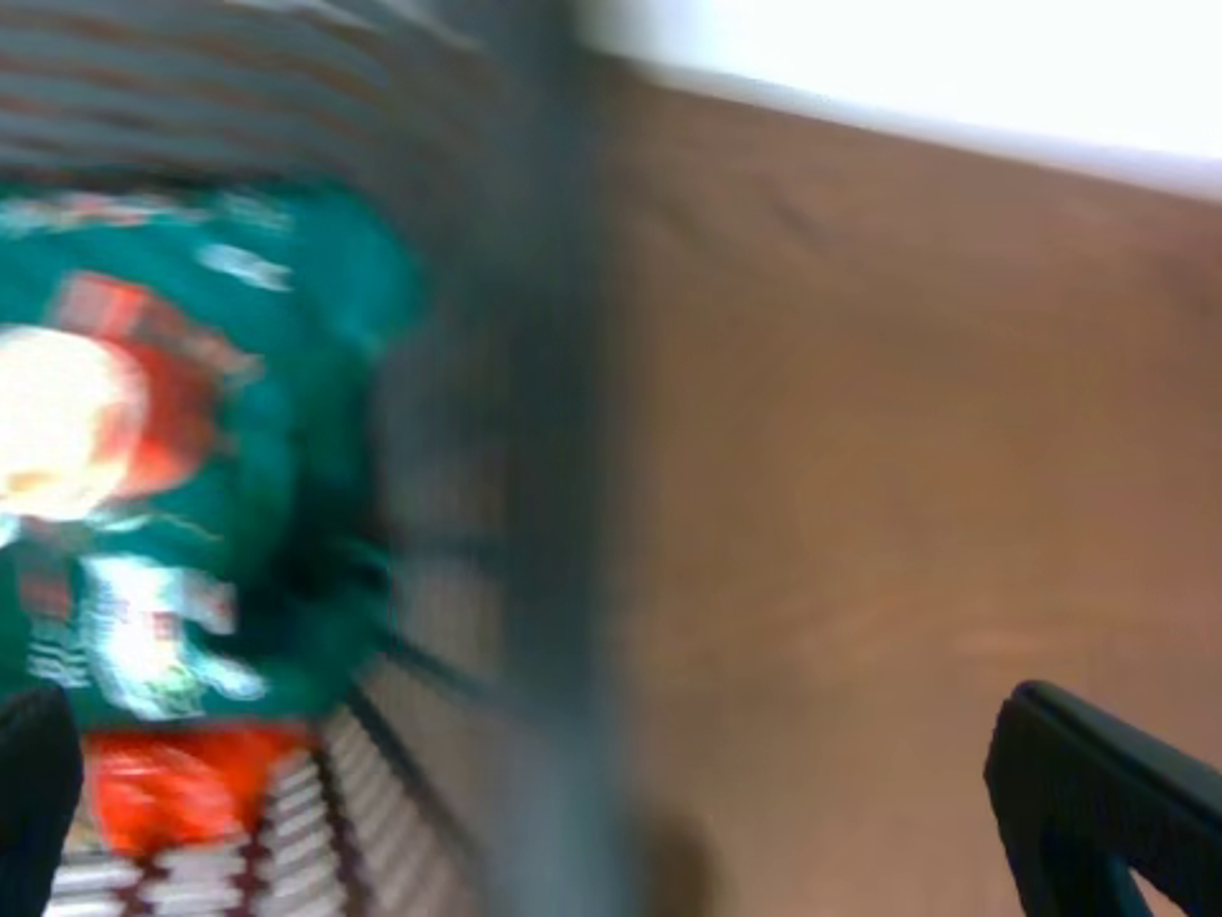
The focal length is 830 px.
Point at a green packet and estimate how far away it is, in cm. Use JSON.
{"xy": [95, 518], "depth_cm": 23.0}
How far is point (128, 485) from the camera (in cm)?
23.0
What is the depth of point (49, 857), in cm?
9.0
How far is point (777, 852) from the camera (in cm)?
45.3
